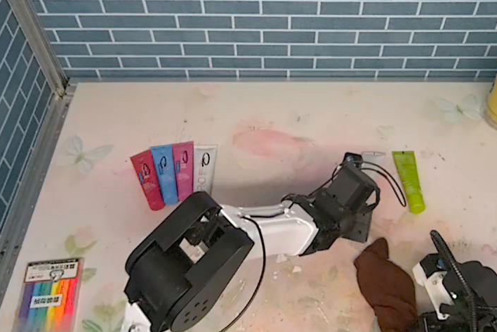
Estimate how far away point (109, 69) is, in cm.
125.6
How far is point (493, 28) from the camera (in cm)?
116.5
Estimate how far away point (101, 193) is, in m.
1.03
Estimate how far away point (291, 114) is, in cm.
116.6
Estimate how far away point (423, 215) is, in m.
1.00
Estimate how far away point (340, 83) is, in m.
1.27
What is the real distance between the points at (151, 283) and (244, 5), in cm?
70.0
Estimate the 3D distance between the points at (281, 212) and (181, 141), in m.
0.49
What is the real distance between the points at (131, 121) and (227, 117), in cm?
21.7
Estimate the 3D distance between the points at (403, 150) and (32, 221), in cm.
76.1
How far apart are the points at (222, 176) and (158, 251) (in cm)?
51.1
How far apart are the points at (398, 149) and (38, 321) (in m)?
0.75
